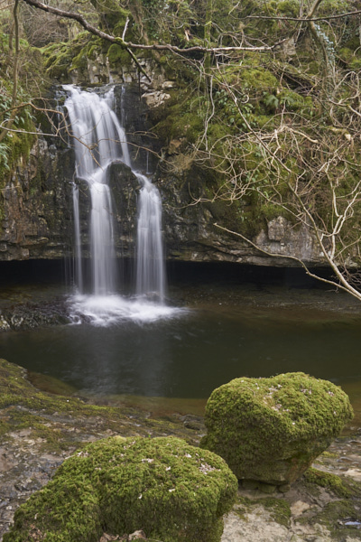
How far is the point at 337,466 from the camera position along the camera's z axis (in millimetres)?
4773

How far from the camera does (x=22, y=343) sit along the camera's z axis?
33.8 feet

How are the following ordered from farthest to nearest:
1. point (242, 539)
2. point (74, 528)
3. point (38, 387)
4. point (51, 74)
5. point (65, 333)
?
point (51, 74)
point (65, 333)
point (38, 387)
point (242, 539)
point (74, 528)

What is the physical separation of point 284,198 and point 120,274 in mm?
6014

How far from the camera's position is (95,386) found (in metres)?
8.51

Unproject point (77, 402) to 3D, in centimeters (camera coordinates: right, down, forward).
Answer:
(-170, 216, 700)

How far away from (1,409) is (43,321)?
19.9 feet

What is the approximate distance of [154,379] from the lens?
8812mm

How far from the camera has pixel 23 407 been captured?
5914mm

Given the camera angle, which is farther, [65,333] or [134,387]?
[65,333]

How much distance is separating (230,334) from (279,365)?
2.00 m

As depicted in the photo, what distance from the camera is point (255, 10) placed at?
14656mm

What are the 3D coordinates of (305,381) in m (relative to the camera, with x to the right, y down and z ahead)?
(1.16, 1.02, 3.93)

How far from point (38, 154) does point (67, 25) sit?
14.4 m

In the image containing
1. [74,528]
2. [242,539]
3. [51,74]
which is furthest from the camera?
[51,74]

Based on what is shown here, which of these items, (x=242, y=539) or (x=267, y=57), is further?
(x=267, y=57)

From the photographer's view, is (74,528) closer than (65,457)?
Yes

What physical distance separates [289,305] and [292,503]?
9.89m

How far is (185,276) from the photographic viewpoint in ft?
51.7

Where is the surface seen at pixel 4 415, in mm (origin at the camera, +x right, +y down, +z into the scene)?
(-2227, 1838, 5395)

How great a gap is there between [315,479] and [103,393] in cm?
509

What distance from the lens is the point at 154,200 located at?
13.3 m

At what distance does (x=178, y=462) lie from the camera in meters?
2.43
